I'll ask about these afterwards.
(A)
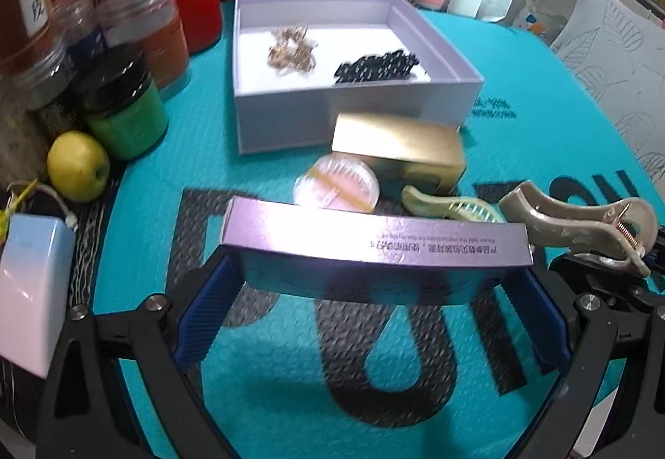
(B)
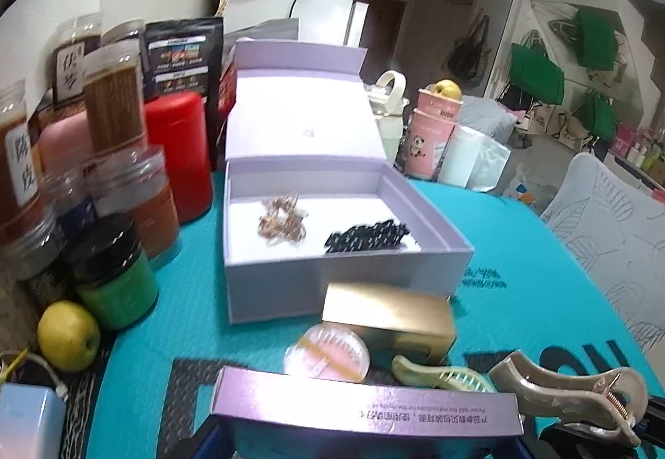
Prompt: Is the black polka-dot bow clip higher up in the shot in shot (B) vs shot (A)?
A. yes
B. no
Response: B

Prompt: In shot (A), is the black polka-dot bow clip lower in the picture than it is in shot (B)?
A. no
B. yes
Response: A

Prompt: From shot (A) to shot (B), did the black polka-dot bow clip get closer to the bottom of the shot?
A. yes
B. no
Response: A

